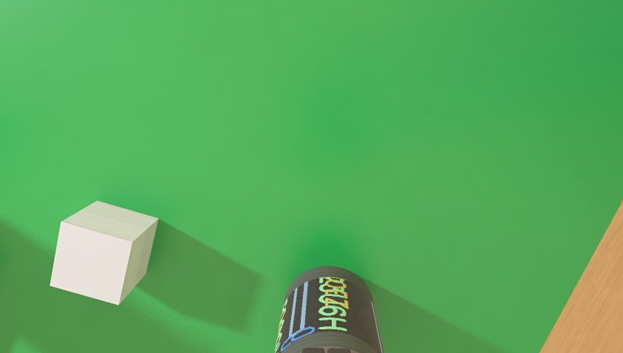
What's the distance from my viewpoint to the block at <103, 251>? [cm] approx. 23.1 cm
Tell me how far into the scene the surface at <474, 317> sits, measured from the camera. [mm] approx. 274 mm
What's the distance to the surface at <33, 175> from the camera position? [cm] approx. 26.1 cm
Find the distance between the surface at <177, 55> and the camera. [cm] approx. 24.3 cm
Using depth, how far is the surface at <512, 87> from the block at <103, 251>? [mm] approx. 233 mm
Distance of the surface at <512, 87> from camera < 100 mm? no
